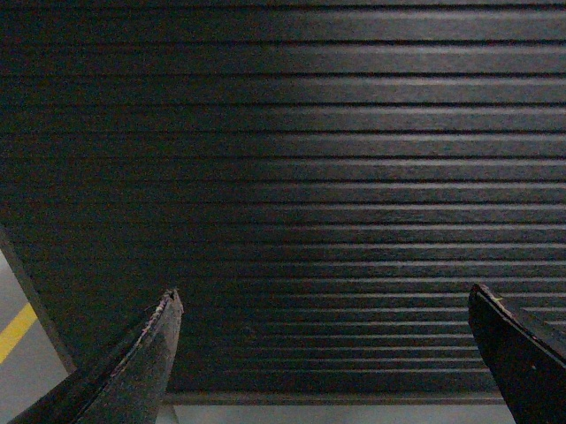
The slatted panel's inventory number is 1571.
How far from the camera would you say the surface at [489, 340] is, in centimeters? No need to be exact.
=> 9cm
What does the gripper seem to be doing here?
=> Approaching a slatted panel, holding nothing visible
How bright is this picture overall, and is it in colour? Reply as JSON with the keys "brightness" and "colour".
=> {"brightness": "dark", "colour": true}
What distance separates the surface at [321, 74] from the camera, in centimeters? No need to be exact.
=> 29cm
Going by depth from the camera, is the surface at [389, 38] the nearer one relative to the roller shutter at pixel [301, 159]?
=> yes
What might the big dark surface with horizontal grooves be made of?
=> It looks like dark plastic or painted metal, though the photo doesn't settle which.
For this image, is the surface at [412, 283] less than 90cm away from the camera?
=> yes
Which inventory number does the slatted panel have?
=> 1571
